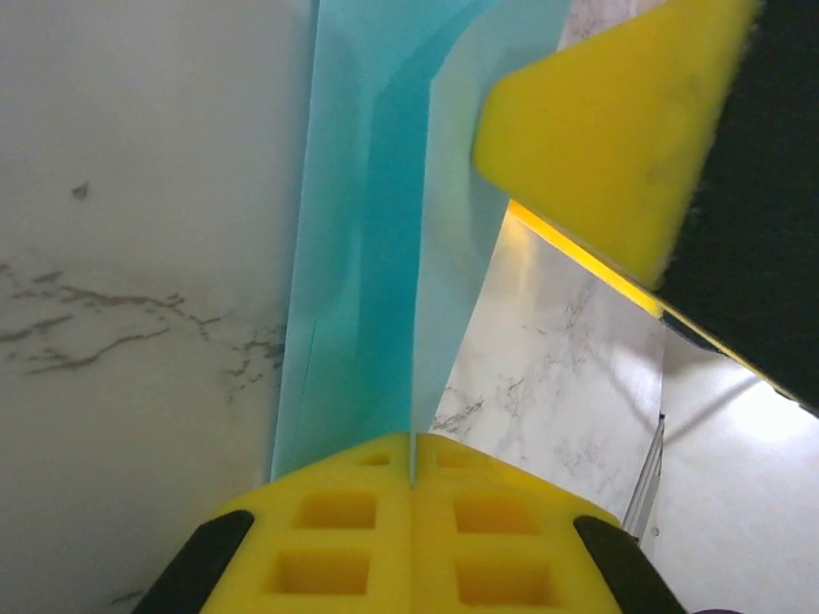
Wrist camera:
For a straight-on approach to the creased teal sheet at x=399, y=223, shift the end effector 0.3 centimetres to the left and 4.1 centimetres up.
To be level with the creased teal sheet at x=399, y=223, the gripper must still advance 1.8 centimetres.
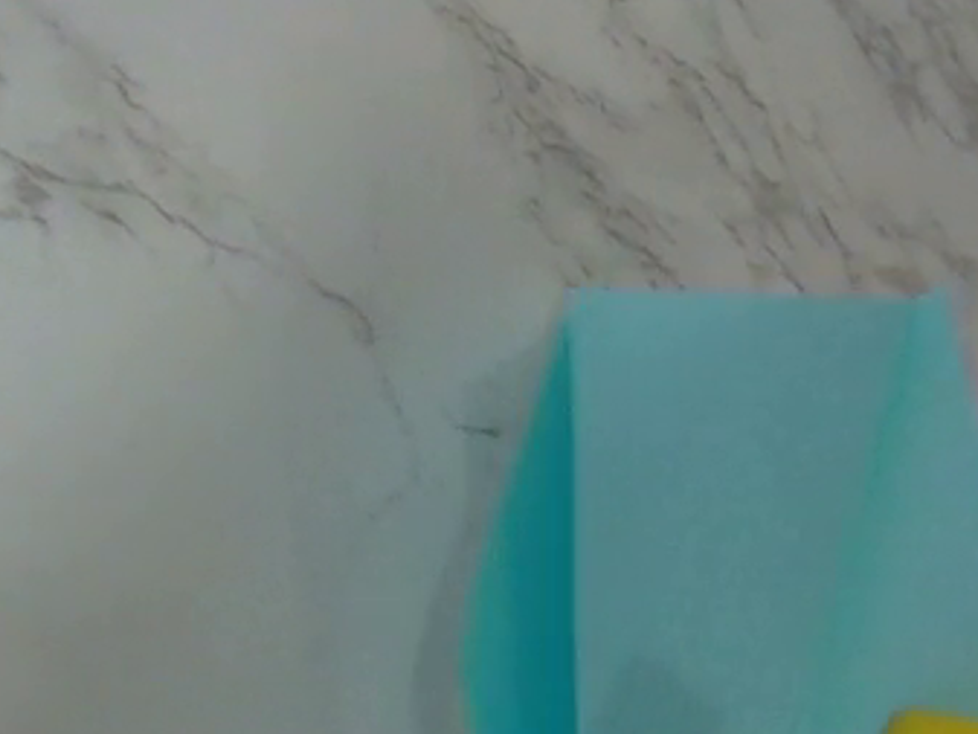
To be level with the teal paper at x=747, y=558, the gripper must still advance 9.1 centimetres.
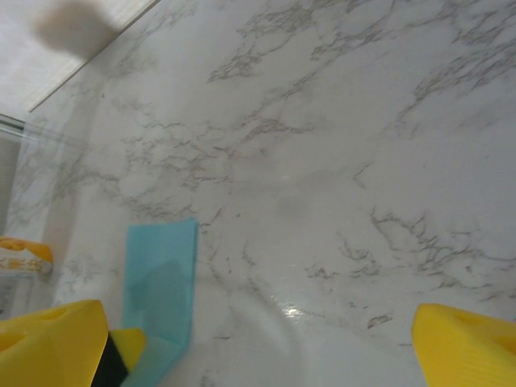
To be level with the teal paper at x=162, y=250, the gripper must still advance 18.5 centimetres.
